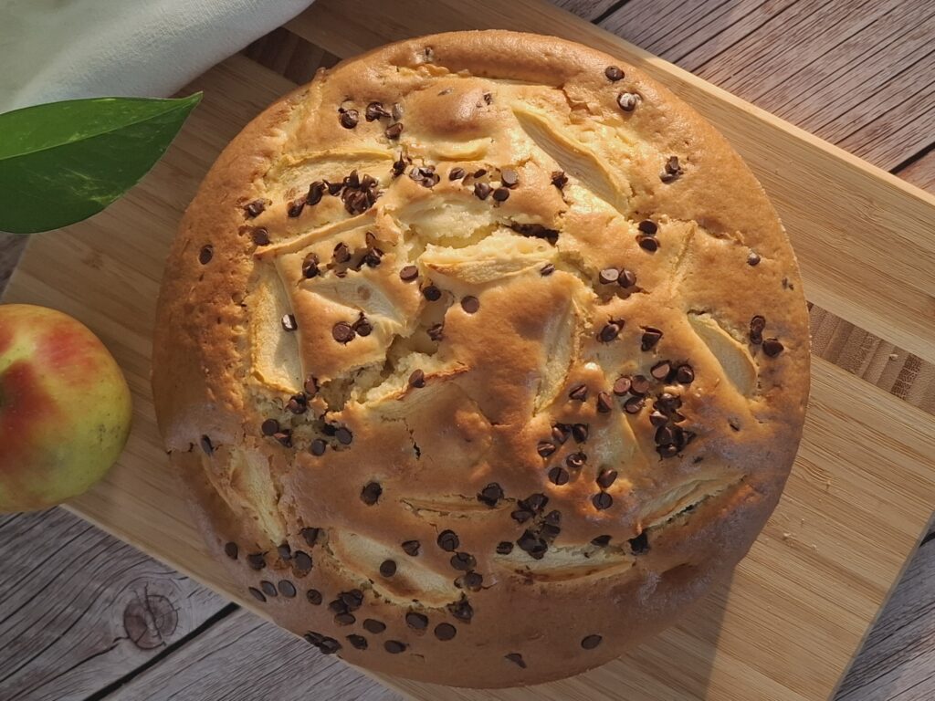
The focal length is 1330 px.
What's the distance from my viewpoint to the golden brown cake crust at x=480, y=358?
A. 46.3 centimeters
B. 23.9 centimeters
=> A.
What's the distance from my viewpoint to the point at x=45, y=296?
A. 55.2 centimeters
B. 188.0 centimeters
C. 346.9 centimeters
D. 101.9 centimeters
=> A.
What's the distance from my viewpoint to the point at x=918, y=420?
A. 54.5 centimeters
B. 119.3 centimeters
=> A.
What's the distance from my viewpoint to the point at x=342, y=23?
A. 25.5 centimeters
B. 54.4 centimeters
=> B.
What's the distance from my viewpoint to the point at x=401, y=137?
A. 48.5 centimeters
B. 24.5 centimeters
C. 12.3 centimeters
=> A.
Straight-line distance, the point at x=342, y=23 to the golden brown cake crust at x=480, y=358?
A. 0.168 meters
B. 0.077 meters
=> A.
